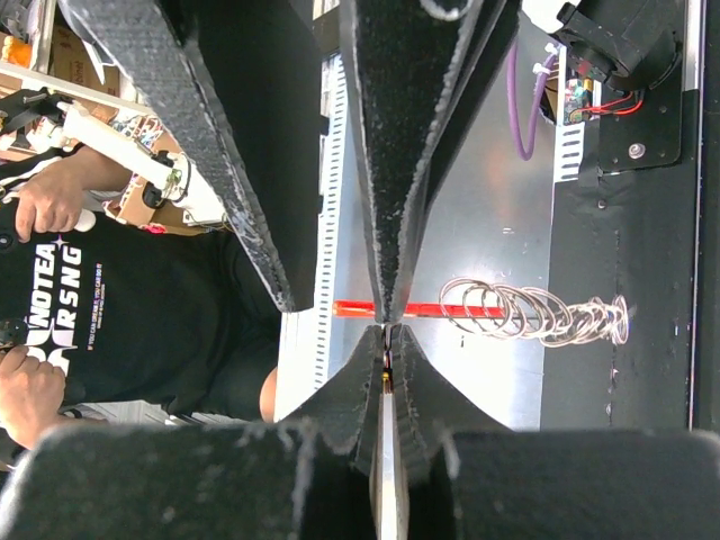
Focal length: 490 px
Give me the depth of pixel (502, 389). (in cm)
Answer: 50.7cm
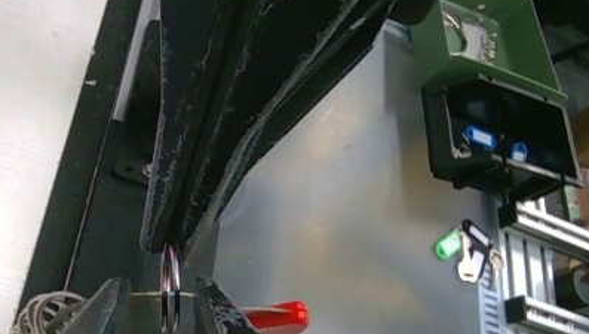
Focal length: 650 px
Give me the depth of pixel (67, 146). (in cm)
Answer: 57.4cm
